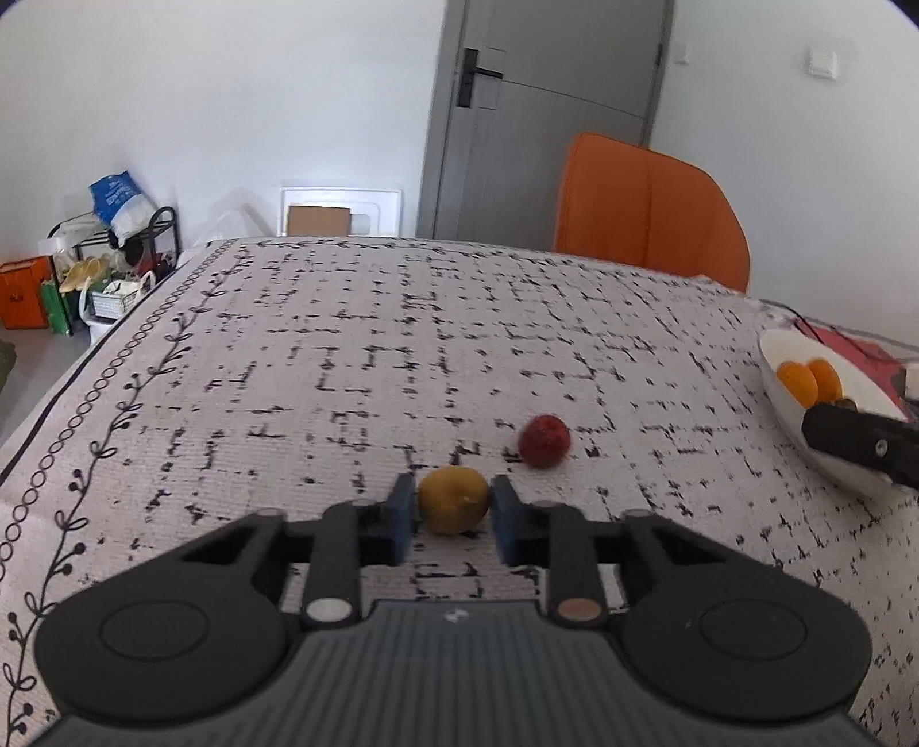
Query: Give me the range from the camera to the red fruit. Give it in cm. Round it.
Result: About 19 cm.
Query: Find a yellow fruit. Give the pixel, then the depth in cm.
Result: [453, 499], 14 cm
